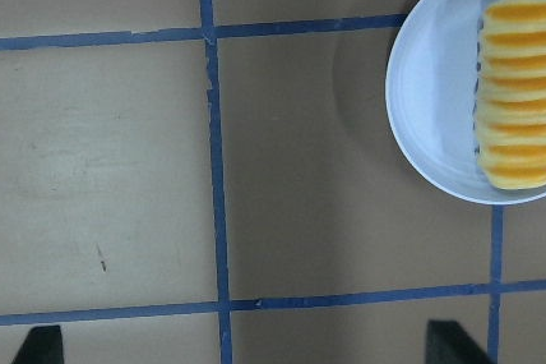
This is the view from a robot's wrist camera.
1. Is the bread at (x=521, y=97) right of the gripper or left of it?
Right.
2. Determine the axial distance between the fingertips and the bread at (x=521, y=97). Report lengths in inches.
I'd say 11.6 inches.
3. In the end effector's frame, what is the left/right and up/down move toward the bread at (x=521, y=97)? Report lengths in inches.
The gripper should go 9.1 inches right and 1.7 inches up.
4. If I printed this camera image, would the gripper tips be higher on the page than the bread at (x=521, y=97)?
No.
